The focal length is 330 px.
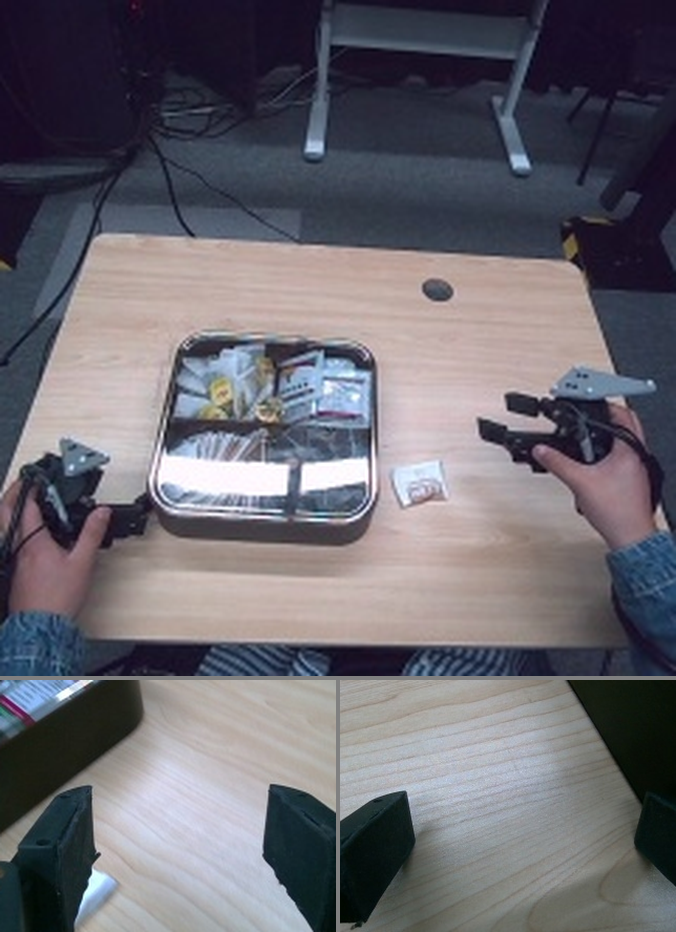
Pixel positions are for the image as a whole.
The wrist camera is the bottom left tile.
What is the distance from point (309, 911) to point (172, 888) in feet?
0.40

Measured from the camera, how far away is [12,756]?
0.645ft

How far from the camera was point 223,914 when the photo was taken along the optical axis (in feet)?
0.61

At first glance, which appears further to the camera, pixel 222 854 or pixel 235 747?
pixel 235 747

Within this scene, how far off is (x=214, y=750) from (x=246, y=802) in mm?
54

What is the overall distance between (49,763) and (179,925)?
0.14m

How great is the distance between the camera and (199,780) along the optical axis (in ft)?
0.79

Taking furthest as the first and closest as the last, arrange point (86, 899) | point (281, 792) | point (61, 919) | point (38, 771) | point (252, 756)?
point (252, 756)
point (38, 771)
point (86, 899)
point (281, 792)
point (61, 919)

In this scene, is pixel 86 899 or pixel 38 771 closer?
pixel 86 899

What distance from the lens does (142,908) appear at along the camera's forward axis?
0.626 feet

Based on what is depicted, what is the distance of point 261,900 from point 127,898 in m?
0.08

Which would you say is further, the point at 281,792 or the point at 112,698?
the point at 112,698

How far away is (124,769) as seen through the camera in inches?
9.92

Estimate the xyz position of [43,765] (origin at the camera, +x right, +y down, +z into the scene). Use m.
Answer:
(-0.086, -0.028, 0.219)

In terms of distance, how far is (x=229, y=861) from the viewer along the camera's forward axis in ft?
0.67

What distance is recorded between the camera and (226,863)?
0.667ft

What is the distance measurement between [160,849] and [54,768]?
95 mm

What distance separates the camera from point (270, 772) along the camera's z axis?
240 mm

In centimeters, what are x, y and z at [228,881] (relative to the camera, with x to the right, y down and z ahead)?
(3.5, 4.4, 19.7)

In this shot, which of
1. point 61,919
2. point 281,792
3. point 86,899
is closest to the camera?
point 61,919

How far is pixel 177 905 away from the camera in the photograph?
19.1 cm

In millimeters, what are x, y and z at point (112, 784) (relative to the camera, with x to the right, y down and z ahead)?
(-42, -16, 244)

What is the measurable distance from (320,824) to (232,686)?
25.4 cm
